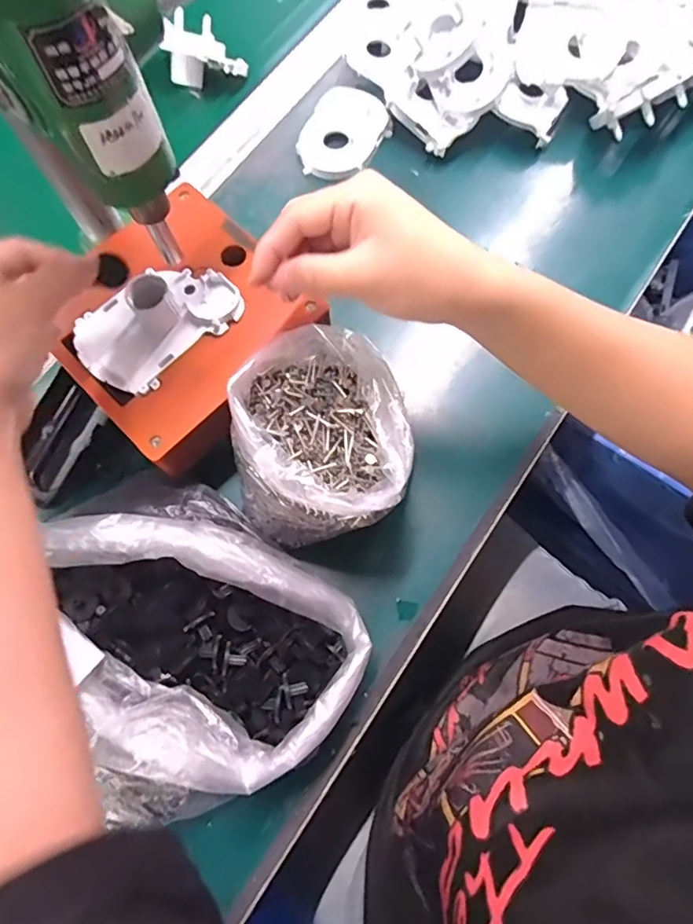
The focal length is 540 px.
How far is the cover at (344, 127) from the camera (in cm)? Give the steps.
Edges: (373, 94), (305, 175)
Real span ~ 9.2 cm
Span in pixels = sqrt((373 - 305)**2 + (175 - 94)**2) = 106 px
Depth = focal length * real span / span in pixels = 540 * 9.2 / 106 = 46.9 cm
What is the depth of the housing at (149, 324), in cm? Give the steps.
Edges: (91, 374), (225, 276)
Real span ~ 10.5 cm
Span in pixels = sqrt((225 - 91)**2 + (374 - 276)**2) = 166 px
Depth = focal length * real span / span in pixels = 540 * 10.5 / 166 = 34.2 cm
